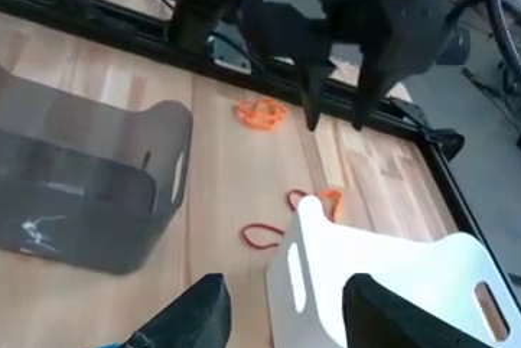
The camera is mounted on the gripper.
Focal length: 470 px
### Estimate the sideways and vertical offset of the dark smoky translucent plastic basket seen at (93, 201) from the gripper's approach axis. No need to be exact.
Go 0.11 m left and 0.04 m down.

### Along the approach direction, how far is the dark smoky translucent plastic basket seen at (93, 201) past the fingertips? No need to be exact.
Approx. 0.18 m.

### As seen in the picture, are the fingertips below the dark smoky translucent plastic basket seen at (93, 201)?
Yes.

